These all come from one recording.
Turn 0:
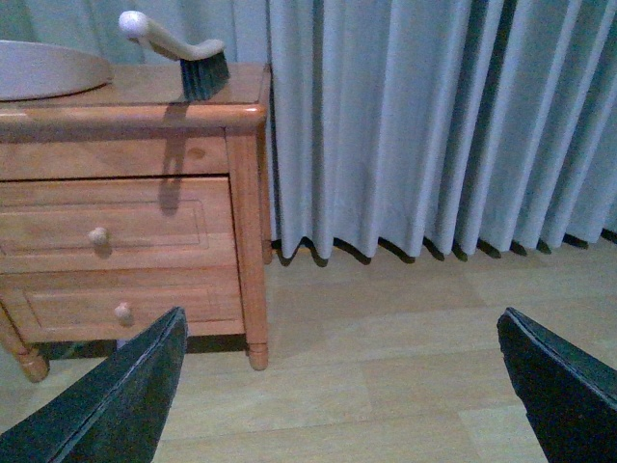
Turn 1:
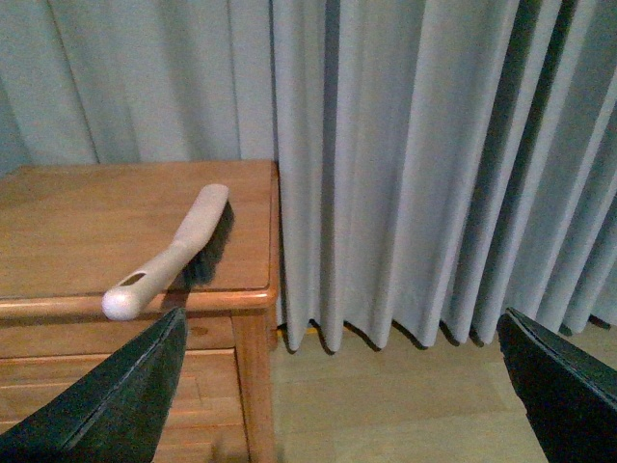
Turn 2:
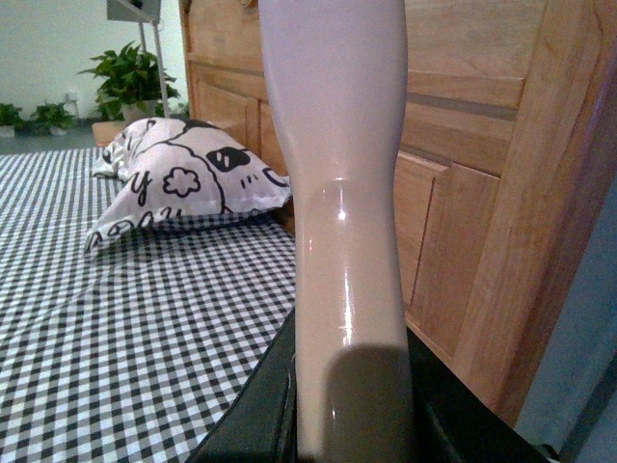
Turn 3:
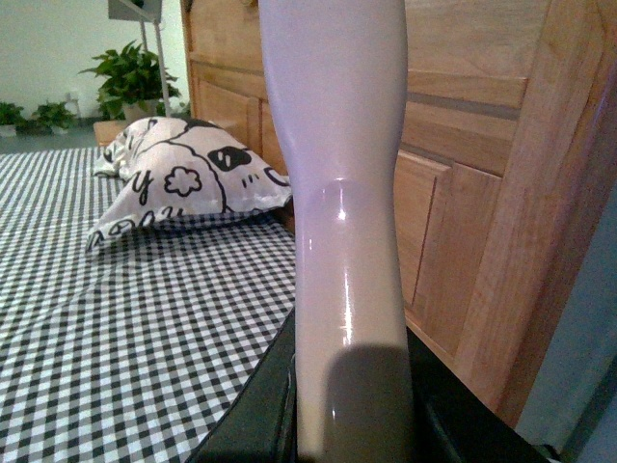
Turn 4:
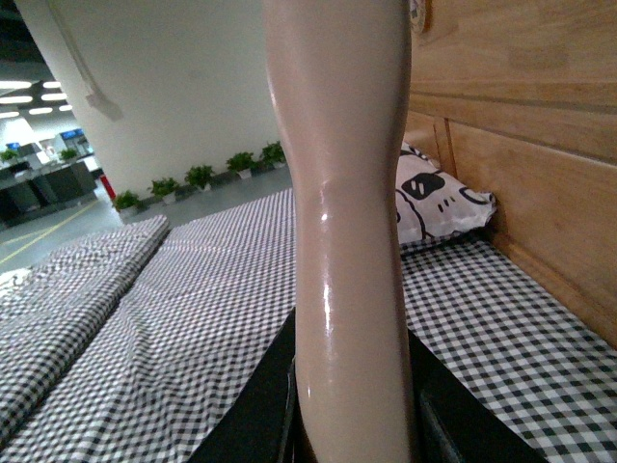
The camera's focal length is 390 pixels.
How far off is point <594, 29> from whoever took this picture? 41.3 cm
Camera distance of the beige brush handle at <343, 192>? 8.5 cm
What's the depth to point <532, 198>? 61.2 cm
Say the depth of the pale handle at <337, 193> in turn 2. 8.7 cm
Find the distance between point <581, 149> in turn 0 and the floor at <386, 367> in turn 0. 65.0 cm
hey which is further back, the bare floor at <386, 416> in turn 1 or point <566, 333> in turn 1 point <566, 333> in turn 1
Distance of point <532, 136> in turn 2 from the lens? 33.8 cm
